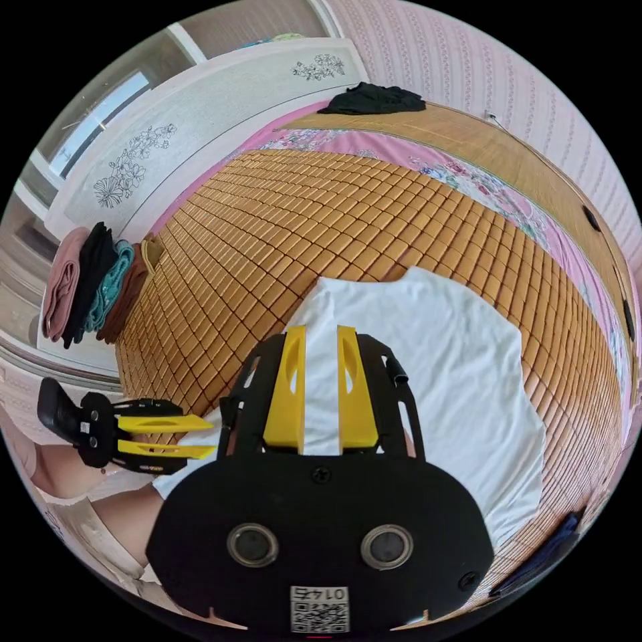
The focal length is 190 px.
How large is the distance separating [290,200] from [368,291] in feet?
0.884

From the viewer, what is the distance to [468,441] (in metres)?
0.157

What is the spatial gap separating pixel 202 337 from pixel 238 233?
226mm

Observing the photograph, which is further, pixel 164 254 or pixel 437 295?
pixel 164 254

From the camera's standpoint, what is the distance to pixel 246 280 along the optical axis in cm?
29.5

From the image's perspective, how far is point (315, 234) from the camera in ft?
0.945

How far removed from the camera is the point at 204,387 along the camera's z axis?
0.256 m

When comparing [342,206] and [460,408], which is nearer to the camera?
[460,408]

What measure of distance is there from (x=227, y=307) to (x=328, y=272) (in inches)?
6.84

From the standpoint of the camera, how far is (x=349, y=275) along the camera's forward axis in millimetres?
252

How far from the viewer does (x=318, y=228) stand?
0.953 feet

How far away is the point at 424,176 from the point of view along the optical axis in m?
0.286

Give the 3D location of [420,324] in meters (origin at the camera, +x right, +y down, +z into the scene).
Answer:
(0.120, -0.005, 0.210)

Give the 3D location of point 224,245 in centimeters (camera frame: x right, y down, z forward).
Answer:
(-20.7, -17.4, 34.2)

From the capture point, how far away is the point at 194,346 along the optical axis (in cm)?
28.4

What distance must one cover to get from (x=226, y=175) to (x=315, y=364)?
72.0 cm

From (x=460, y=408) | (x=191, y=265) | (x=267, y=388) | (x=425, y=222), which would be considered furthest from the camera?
(x=191, y=265)

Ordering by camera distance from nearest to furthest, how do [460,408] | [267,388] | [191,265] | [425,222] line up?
1. [267,388]
2. [460,408]
3. [425,222]
4. [191,265]

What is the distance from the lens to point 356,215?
283mm

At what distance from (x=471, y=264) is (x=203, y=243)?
1.761 feet

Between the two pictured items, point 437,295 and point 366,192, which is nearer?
point 437,295

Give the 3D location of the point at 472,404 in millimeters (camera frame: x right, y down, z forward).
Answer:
(179, 91, 169)

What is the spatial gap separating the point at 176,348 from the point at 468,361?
0.470 meters
